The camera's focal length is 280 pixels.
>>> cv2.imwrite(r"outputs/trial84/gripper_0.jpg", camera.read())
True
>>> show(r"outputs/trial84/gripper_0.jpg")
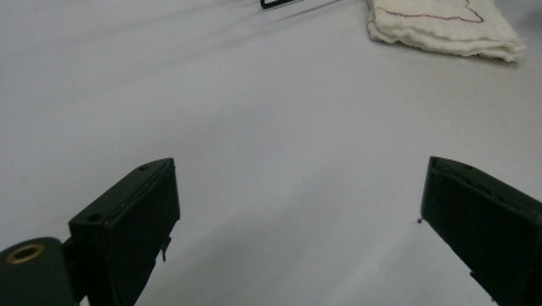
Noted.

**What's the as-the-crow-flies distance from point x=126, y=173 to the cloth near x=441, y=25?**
28.5 cm

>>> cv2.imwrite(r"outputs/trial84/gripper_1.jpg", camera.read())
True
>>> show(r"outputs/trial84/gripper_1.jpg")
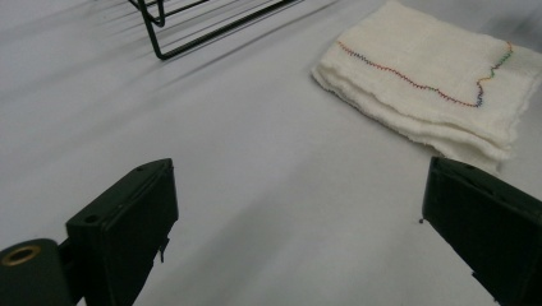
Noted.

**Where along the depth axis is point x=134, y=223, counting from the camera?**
6.8 cm

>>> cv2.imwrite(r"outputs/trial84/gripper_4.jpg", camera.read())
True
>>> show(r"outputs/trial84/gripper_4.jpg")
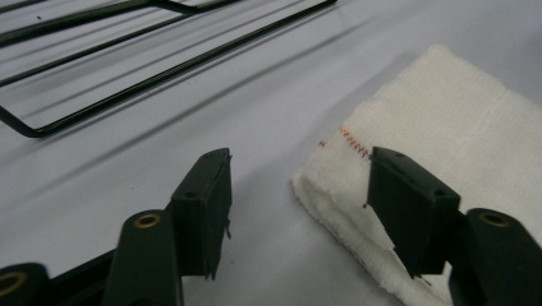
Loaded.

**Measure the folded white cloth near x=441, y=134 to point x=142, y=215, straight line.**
13.5 cm

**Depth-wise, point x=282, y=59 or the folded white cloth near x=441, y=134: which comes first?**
the folded white cloth near x=441, y=134

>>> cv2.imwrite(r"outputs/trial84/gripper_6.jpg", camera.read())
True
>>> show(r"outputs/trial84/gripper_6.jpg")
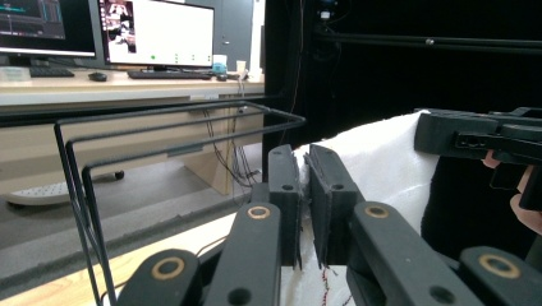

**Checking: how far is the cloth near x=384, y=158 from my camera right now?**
16.7 cm

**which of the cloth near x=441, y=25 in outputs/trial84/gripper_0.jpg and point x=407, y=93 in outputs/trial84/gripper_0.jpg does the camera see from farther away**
the cloth near x=441, y=25 in outputs/trial84/gripper_0.jpg

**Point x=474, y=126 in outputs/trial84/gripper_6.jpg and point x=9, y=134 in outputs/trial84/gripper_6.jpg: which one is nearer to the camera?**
point x=474, y=126 in outputs/trial84/gripper_6.jpg

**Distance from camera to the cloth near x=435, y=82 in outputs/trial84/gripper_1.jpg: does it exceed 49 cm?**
no

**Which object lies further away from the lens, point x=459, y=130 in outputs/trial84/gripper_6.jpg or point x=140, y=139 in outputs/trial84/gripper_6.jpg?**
point x=140, y=139 in outputs/trial84/gripper_6.jpg

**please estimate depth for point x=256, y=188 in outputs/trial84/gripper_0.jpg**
14.9 cm

